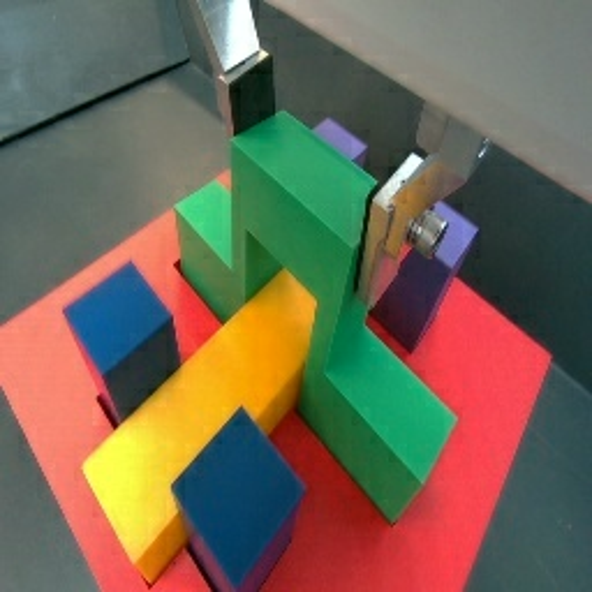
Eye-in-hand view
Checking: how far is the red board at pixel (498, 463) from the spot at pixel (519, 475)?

Looks like 3 inches.

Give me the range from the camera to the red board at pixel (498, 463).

I'd say 7 inches.

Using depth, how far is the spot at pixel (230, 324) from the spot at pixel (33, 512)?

Straight line: 6 inches.

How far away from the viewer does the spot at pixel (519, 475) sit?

Somewhere near 9 inches.

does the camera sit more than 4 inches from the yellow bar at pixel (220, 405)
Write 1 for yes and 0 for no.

1

